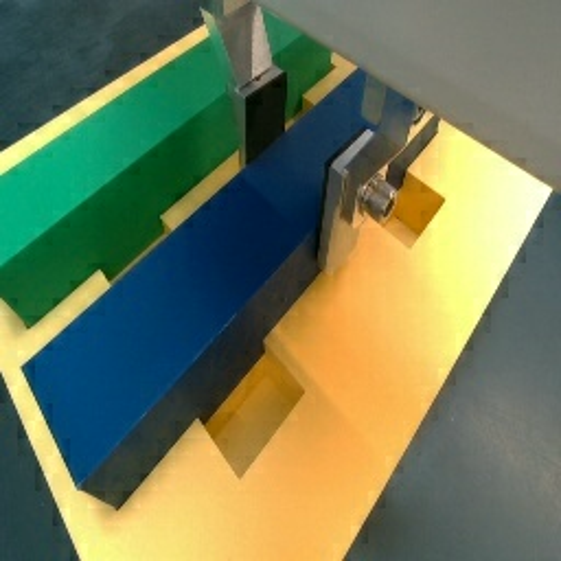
Prompt: Which is the far one, the green bar located at (110, 187) or the spot at pixel (132, 445)?
A. the green bar located at (110, 187)
B. the spot at pixel (132, 445)
Response: A

Prompt: Which is the far one, the spot at pixel (101, 334) or the yellow board located at (417, 397)?
A. the yellow board located at (417, 397)
B. the spot at pixel (101, 334)
Response: A

Prompt: Which is the far one, the spot at pixel (189, 261) or the spot at pixel (294, 345)?
A. the spot at pixel (189, 261)
B. the spot at pixel (294, 345)
Response: B

